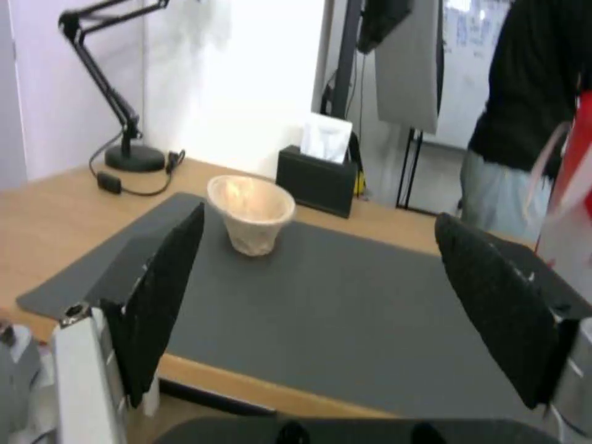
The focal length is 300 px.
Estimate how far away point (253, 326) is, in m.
0.381
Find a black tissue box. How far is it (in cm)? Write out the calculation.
Pixel: (319, 184)
Edges: (277, 169), (352, 191)
Size in the image = sqrt((352 - 277)^2 + (191 - 169)^2) = 78 px
Real size: about 19.2 cm
Distance from the camera = focal length * real size / size in the image = 300 * 19.2 / 78 = 73.8 cm
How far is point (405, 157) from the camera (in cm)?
292.0
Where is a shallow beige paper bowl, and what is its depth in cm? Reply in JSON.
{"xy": [256, 207], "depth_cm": 59.0}
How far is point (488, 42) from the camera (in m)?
2.475
